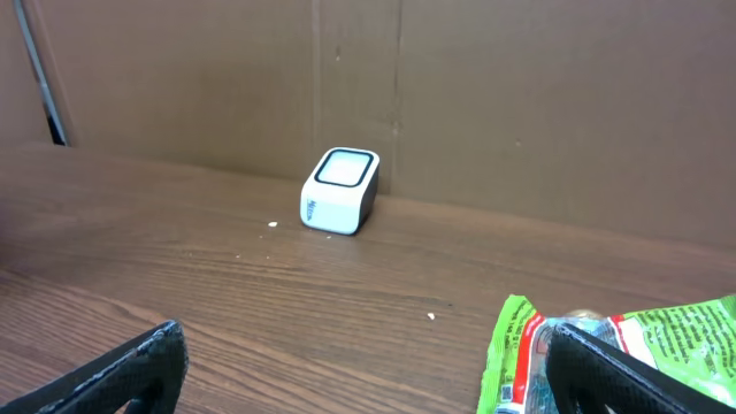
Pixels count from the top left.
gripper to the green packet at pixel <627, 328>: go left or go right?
right
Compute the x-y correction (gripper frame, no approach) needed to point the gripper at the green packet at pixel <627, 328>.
7.1in right, 4.4in down
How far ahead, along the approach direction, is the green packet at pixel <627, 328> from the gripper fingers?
5.0in
